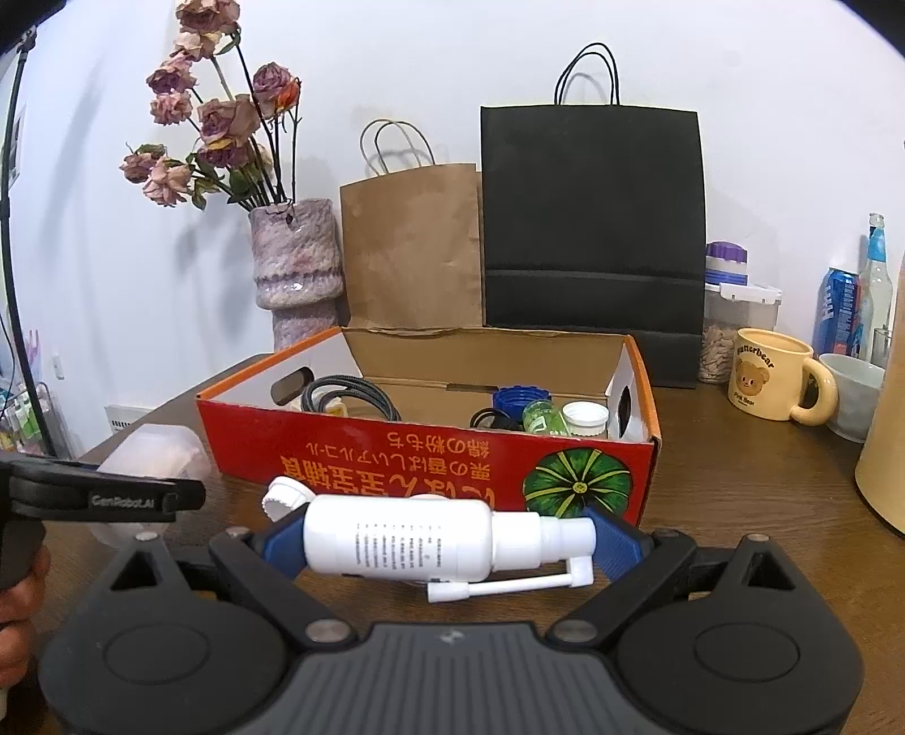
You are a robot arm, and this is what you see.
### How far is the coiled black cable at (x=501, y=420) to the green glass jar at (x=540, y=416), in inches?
1.8

